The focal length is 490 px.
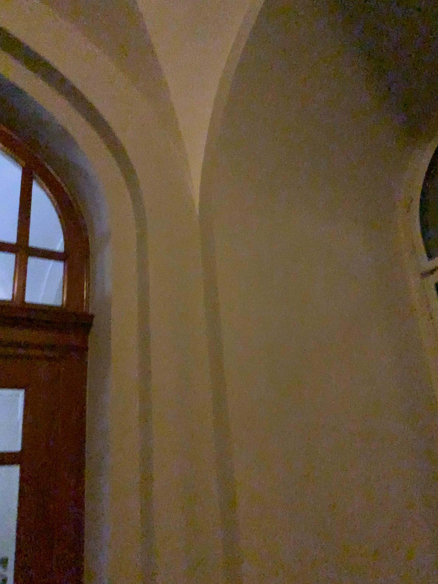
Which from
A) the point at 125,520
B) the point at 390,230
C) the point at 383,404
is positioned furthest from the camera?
the point at 390,230

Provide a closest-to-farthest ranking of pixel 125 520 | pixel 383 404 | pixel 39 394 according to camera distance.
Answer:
1. pixel 125 520
2. pixel 39 394
3. pixel 383 404

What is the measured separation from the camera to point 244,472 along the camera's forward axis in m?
2.31

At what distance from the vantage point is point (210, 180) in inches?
114

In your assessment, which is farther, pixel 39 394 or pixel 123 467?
pixel 39 394

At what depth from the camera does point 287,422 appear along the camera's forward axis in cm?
250

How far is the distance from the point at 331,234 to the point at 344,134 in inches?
26.1

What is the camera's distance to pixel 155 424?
7.57ft

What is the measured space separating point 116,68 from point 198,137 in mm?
634

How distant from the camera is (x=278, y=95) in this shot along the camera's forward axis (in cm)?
292

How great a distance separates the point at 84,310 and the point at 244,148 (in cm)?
135

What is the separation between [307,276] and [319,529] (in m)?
1.37

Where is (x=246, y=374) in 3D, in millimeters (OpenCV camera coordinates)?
(147, 456, 2508)

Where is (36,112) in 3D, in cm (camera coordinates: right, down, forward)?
(-106, -102, 285)

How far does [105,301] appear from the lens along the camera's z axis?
107 inches

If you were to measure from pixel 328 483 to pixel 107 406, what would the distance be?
1189mm

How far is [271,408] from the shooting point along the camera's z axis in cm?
249

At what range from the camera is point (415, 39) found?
285 centimetres

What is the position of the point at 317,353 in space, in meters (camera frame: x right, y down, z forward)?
(0.56, 0.38, 2.74)

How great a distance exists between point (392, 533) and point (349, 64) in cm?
265

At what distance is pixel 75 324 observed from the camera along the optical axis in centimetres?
273

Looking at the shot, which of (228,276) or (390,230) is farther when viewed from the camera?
(390,230)

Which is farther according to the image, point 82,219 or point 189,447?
point 82,219
